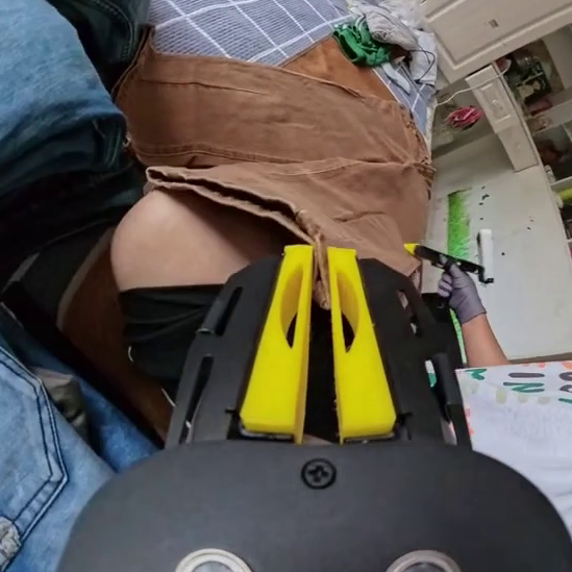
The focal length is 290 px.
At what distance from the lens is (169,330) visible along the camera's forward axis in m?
0.307

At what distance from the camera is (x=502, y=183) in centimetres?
227.9

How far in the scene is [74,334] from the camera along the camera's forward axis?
0.382m

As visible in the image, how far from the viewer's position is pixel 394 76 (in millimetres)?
1299

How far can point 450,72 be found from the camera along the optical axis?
1681mm

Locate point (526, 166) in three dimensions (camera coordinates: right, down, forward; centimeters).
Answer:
(233.8, -112.0, 207.0)

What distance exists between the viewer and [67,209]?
36.2 centimetres

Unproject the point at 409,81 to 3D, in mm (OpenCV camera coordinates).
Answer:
(775, -1304, 1472)

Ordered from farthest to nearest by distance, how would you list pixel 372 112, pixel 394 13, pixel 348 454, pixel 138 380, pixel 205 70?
pixel 394 13, pixel 372 112, pixel 205 70, pixel 138 380, pixel 348 454

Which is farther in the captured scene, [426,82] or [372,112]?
[426,82]

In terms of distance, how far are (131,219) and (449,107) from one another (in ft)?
8.795

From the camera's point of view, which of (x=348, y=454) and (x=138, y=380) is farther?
(x=138, y=380)

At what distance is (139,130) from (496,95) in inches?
101.11

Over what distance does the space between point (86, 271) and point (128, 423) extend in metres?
0.240

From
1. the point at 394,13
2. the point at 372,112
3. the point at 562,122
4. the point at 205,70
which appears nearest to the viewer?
the point at 205,70

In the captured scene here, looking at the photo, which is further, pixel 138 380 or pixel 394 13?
pixel 394 13

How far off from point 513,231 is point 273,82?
2366mm

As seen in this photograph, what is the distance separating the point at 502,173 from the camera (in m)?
2.318

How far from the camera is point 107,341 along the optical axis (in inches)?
16.12

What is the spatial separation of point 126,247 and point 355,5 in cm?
200.1

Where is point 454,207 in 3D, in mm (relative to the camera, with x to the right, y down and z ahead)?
(1786, -803, 2696)

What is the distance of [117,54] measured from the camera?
1.204ft

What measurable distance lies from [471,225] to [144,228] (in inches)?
114.20
